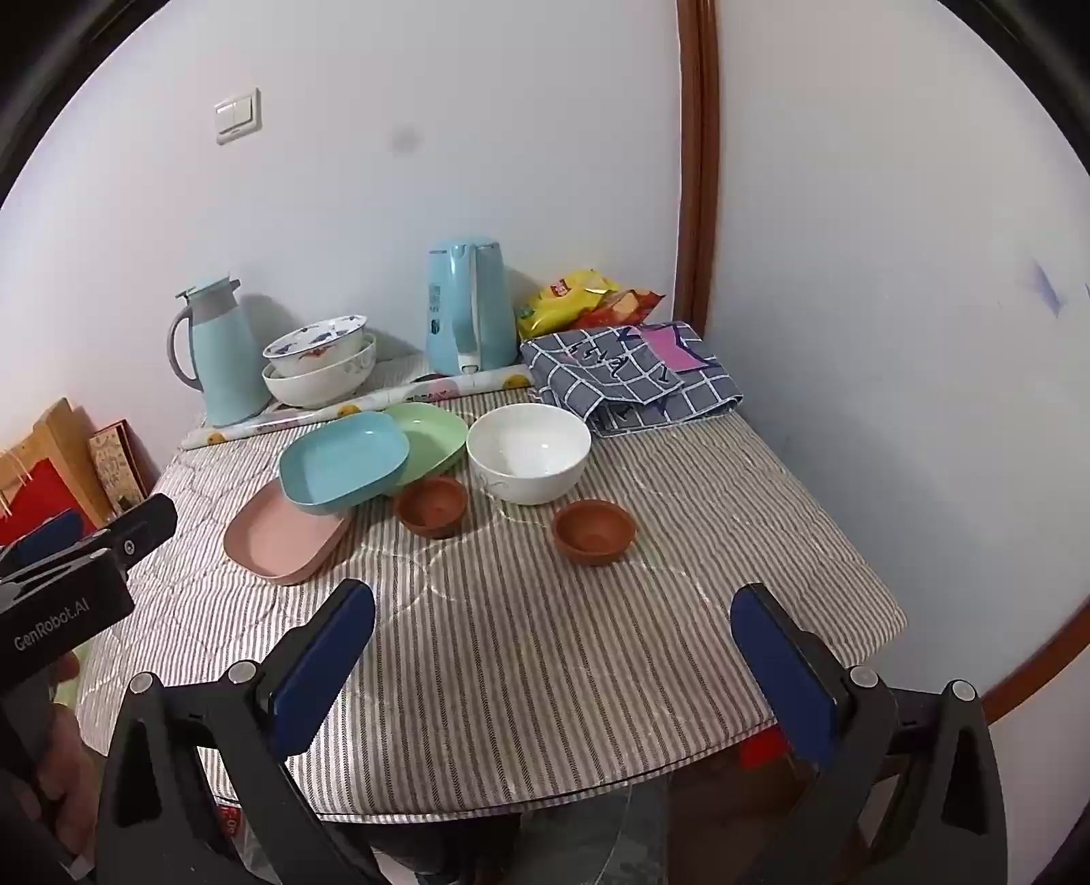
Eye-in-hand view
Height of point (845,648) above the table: 0 cm.
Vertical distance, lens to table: 30 cm.
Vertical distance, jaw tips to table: 19 cm.
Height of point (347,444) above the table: 4 cm.
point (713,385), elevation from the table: 4 cm.
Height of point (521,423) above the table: 4 cm.
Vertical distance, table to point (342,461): 4 cm.
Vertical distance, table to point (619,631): 0 cm.
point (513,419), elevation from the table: 5 cm.
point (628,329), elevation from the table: 8 cm.
